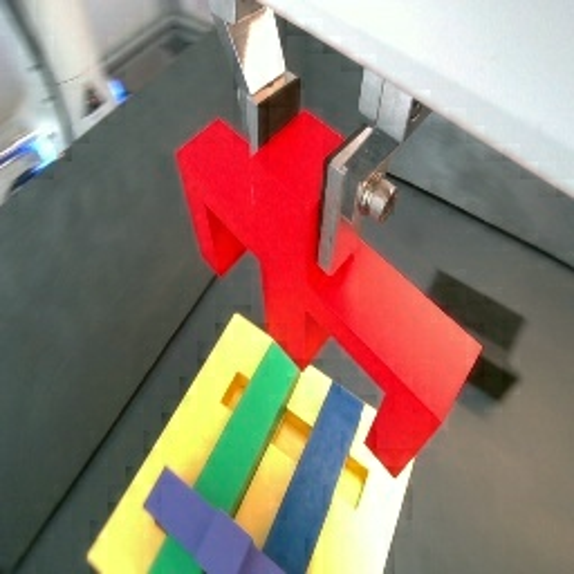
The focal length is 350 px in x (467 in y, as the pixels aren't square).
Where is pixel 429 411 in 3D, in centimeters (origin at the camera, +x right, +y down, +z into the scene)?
(5.6, 3.5, 13.2)

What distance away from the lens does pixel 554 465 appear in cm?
39.9

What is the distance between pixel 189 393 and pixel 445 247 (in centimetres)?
41.6

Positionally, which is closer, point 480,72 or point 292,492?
point 480,72

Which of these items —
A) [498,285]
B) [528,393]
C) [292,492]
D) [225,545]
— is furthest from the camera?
[498,285]

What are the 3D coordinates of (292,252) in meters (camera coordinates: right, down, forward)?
(0.005, -0.012, 0.152)

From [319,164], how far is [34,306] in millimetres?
353

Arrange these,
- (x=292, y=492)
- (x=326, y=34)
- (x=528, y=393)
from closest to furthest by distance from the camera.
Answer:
(x=326, y=34), (x=292, y=492), (x=528, y=393)

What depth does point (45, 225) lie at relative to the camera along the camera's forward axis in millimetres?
369

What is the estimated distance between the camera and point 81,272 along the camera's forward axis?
391 mm

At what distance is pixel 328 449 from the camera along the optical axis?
0.33 m

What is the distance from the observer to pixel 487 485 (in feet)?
1.28

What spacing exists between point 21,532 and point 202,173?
35.5cm

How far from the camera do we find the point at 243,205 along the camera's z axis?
0.18 m

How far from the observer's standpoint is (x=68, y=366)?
380 mm

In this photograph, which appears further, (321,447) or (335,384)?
(335,384)

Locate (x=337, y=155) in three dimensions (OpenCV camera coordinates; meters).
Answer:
(0.019, -0.034, 0.118)

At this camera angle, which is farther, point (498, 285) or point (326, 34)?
point (498, 285)

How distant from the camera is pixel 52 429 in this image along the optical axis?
0.37m

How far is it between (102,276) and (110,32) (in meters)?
0.52

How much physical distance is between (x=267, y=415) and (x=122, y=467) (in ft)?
0.60

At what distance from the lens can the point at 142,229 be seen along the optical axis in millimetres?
437

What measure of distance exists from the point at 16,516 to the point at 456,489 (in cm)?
46.0
